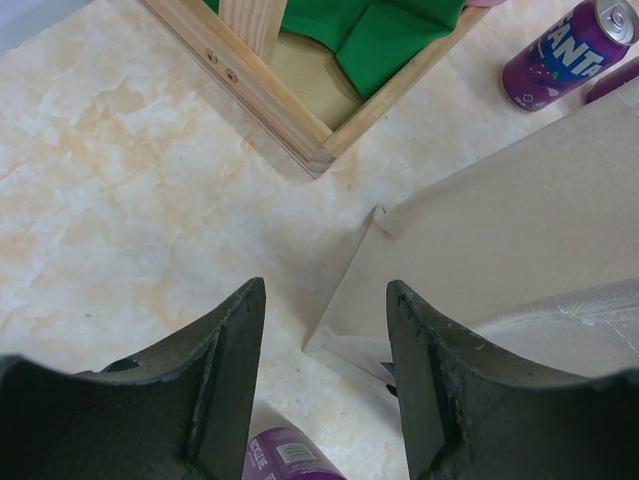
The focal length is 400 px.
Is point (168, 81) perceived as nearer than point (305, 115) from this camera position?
No

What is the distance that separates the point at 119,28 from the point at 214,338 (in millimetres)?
346

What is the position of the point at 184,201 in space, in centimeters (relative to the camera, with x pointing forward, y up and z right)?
(32.2, 3.0, -10.8)

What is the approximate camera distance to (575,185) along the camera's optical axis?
0.573 feet

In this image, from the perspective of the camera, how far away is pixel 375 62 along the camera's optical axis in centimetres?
36.3

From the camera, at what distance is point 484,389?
5.7cm

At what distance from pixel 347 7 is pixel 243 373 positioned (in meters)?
0.362

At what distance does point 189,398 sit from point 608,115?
0.611ft

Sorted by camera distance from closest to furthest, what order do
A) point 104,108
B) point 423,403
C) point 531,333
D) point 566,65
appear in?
point 423,403 < point 531,333 < point 104,108 < point 566,65

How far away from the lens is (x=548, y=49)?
0.384m

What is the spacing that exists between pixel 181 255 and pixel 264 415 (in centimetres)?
13.9

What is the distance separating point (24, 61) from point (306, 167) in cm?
23.3

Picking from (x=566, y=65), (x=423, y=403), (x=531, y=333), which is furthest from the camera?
(x=566, y=65)

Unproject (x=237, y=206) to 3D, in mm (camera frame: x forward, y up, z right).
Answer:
(334, 28, -68)

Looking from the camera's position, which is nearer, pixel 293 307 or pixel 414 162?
pixel 293 307

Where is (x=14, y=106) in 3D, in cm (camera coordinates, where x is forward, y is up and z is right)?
(30.0, 10.0, -22.9)

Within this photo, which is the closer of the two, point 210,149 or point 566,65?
point 210,149

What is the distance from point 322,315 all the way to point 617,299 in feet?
0.817

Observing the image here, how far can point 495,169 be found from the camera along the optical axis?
0.218 meters

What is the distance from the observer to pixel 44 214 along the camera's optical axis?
29.1 centimetres

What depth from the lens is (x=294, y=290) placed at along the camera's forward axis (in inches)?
13.14

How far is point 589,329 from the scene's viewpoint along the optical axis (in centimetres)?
12.3

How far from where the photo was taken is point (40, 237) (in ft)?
0.944
